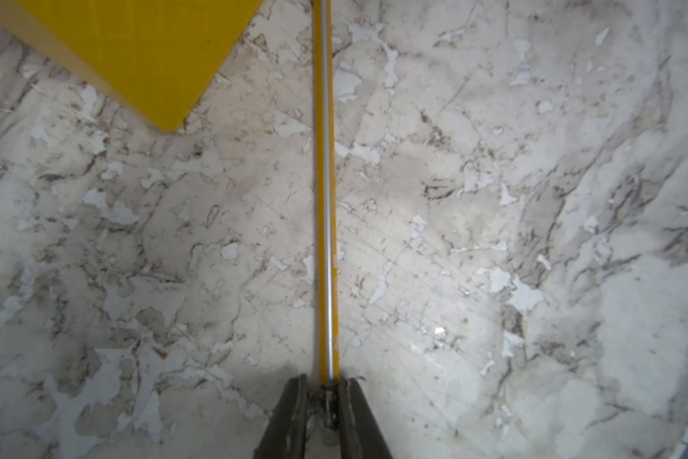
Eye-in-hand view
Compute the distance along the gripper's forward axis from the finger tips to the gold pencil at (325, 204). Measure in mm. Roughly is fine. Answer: 36 mm
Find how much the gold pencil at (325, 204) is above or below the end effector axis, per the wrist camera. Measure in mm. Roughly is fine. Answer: 53 mm up
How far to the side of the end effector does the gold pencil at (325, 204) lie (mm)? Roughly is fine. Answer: 2 mm to the right
